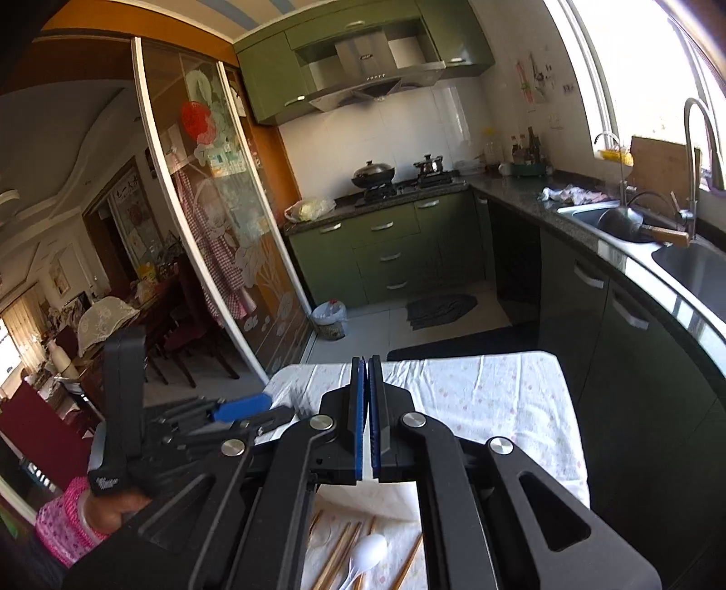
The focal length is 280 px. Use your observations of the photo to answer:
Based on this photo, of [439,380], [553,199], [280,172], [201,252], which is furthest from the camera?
[280,172]

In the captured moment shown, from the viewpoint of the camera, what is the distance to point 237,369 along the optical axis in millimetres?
1942

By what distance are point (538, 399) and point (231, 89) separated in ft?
7.135

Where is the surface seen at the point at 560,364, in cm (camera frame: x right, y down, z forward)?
(71.9, 23.1, 80.1)

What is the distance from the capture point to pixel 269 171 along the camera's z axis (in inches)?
69.13

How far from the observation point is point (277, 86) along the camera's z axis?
57.73 inches

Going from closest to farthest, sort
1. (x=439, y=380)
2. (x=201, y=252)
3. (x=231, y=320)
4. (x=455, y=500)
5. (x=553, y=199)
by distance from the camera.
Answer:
(x=455, y=500) < (x=439, y=380) < (x=553, y=199) < (x=201, y=252) < (x=231, y=320)

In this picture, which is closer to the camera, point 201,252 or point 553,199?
point 553,199

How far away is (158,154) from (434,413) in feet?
4.096

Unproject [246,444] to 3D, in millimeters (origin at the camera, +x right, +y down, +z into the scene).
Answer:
(-32, 41, 67)

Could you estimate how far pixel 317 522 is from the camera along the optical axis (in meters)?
0.285

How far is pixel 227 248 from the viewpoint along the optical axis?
49.42 inches

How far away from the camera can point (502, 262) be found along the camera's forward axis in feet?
4.470

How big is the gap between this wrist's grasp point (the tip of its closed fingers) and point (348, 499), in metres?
0.264

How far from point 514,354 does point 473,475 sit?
1.513ft

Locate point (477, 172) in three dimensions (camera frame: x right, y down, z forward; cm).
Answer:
(89.7, -97.7, 185.9)

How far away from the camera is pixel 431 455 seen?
0.208ft

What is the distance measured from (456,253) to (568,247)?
117.5 cm

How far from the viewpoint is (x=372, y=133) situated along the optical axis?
6.294 ft

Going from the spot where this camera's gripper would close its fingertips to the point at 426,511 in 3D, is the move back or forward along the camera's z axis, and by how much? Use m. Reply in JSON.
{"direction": "back", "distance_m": 0.079}

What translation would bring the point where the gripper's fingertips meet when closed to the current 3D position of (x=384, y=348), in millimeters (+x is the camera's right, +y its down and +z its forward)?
(144, 266, 1588)

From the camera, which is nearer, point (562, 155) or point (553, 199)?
point (553, 199)

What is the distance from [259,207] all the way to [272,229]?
172 mm

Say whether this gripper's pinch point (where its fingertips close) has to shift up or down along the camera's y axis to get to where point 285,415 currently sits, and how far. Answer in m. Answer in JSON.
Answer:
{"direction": "down", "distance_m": 0.061}

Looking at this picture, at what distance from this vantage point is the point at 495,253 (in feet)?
4.735

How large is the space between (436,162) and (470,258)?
2.359 ft
